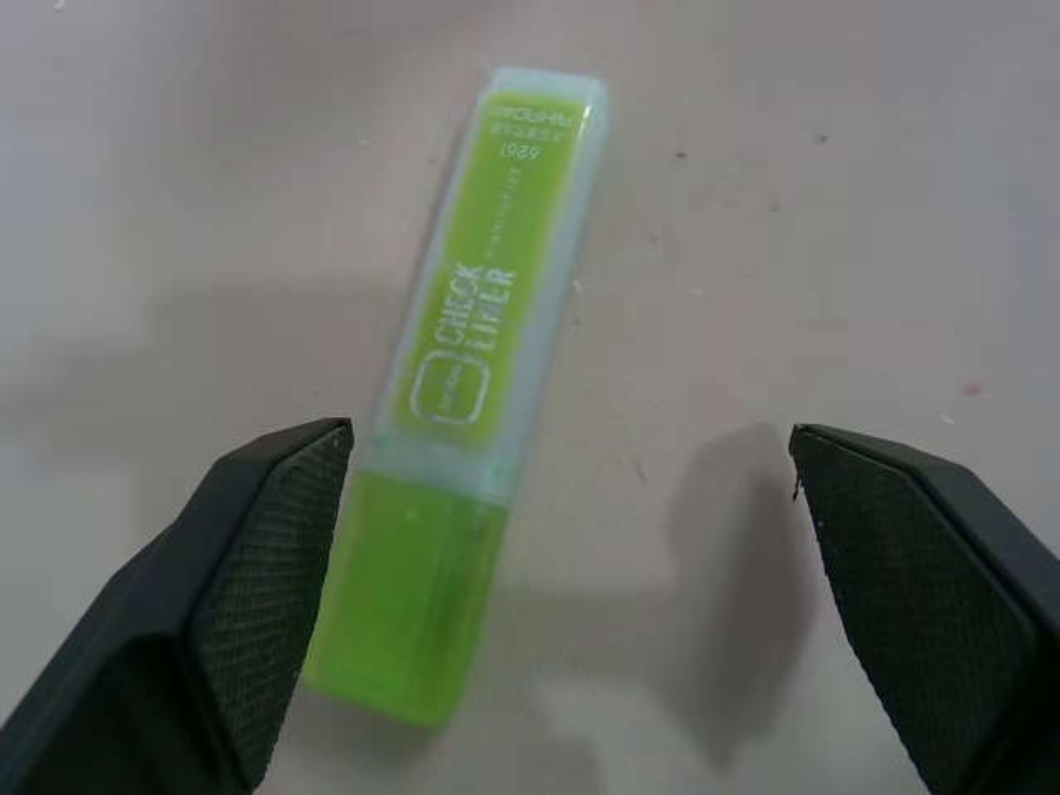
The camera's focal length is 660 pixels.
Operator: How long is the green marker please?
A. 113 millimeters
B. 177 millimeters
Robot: A. 113 millimeters
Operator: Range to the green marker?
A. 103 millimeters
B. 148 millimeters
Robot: A. 103 millimeters
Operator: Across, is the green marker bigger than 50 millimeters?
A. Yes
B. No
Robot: B. No
